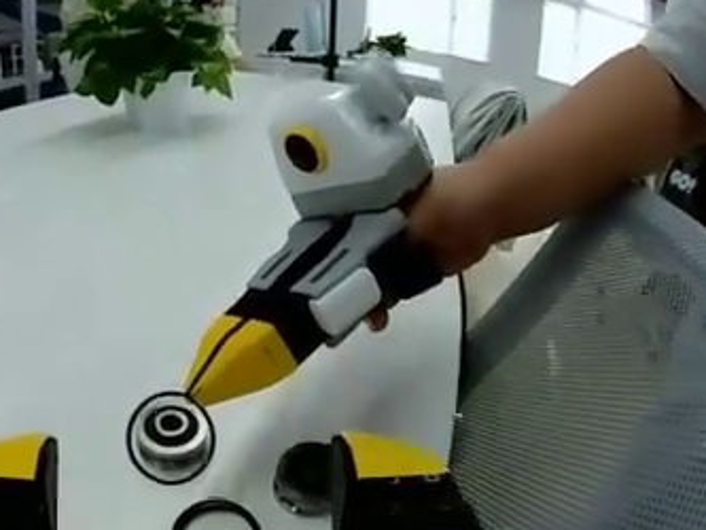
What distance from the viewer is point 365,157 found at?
215 millimetres

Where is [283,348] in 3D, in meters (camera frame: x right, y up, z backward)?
(-0.030, -0.037, -0.196)

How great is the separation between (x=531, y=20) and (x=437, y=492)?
18.715 ft

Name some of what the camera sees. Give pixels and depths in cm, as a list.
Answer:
- pinched wheel (170, 437): 21.9 cm

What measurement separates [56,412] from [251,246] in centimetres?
26.9

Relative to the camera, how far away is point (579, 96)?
0.945ft

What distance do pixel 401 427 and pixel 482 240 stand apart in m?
0.13

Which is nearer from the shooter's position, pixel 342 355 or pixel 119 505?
pixel 119 505

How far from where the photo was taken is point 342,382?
312 millimetres

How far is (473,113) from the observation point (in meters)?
1.17

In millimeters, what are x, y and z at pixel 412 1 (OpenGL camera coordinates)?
(897, 3003, -4632)

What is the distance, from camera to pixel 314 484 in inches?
8.48

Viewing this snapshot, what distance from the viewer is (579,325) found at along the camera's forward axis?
287 millimetres

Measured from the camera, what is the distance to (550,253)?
34.4 centimetres

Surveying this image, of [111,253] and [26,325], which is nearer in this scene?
[26,325]

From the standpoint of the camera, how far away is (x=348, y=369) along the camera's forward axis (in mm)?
324

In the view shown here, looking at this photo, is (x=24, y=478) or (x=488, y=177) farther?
(x=488, y=177)

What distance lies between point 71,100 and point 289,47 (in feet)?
4.01
